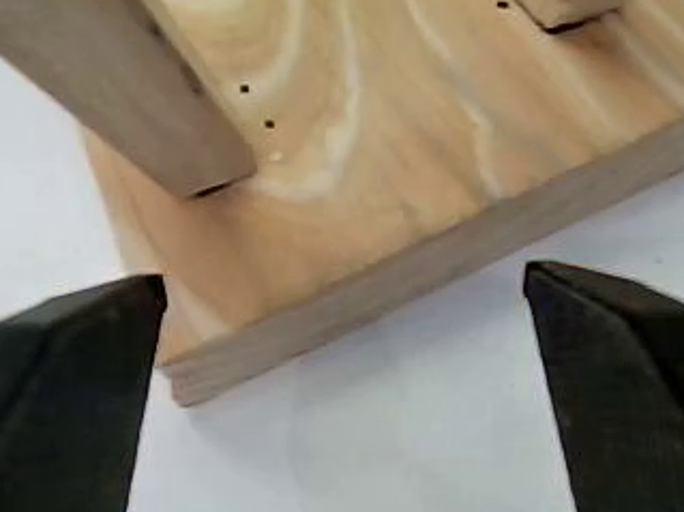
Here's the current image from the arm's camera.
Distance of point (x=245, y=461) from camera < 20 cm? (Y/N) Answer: Y
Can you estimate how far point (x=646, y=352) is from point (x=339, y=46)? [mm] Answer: 111
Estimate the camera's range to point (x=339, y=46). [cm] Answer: 15.5
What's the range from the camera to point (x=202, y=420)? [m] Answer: 0.136
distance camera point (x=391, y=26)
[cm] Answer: 15.7
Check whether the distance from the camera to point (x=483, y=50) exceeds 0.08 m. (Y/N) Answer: Y
